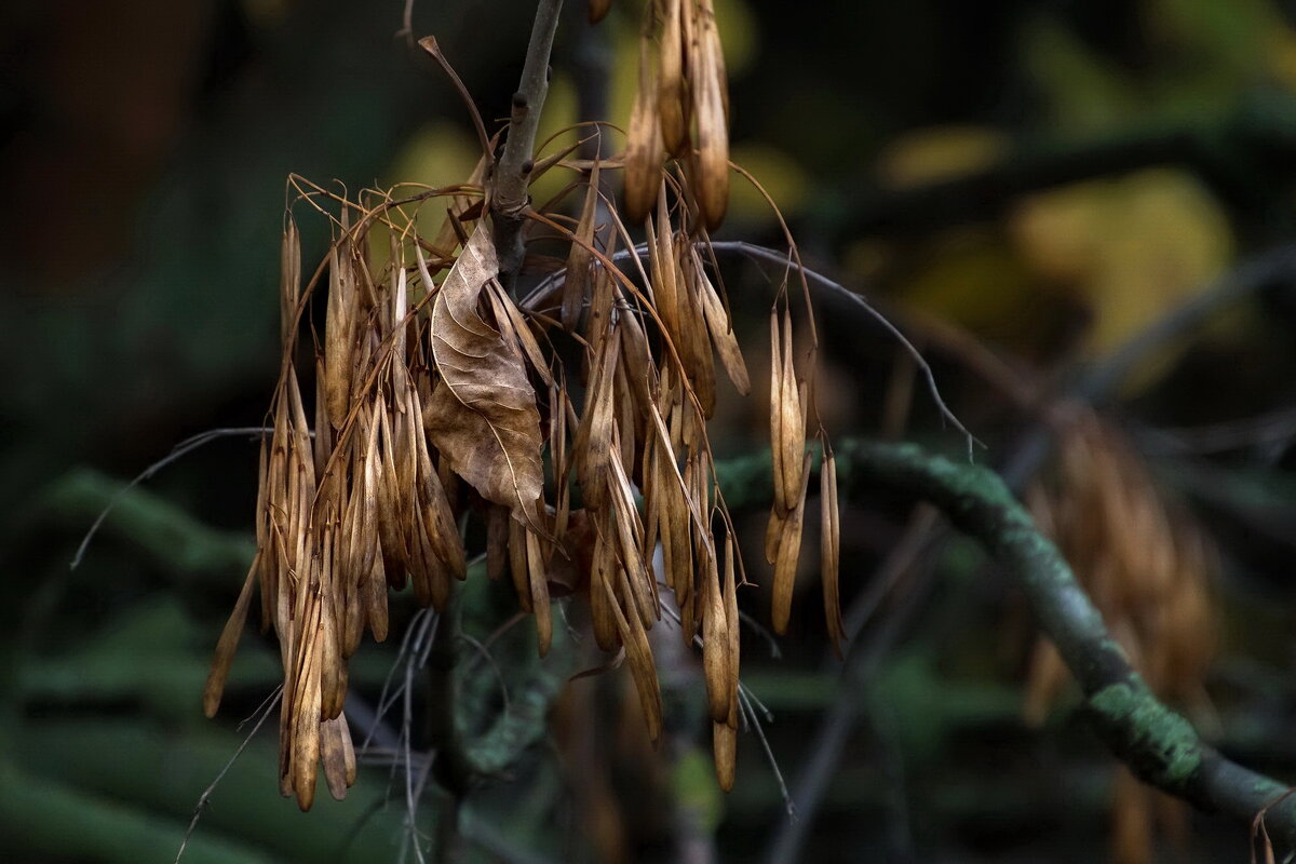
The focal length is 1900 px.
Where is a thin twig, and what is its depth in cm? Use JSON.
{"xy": [157, 468], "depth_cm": 37.7}
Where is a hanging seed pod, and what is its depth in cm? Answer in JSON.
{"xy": [829, 547], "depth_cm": 33.7}
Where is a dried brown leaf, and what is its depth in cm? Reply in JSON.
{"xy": [484, 391], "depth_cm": 31.5}
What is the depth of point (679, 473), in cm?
31.7
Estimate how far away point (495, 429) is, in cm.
31.4
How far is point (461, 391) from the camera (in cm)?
31.4
